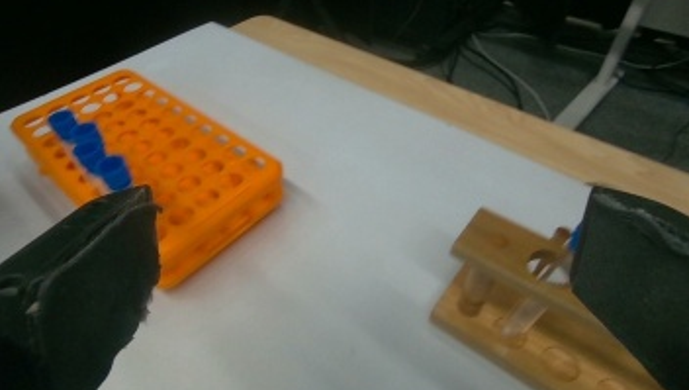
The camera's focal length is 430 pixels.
depth from camera for the orange rack at x=179, y=165
about 325mm
How far is the surface at x=535, y=40 from where the picture was taken?
about 1856mm
Camera distance of the wooden rack at x=511, y=320?
about 256mm
the surface at x=331, y=273 or the surface at x=413, y=93 nearer to camera
the surface at x=331, y=273
Where along the depth axis is the surface at x=654, y=12, counting from the camera?
about 1366mm
i need the depth for the surface at x=139, y=273
about 78mm
How far off is the orange rack at x=179, y=165 from the wooden rack at x=511, y=320?
about 255mm
I need to know which of the surface at x=122, y=389 and the surface at x=59, y=59 is farther from the camera.
the surface at x=59, y=59
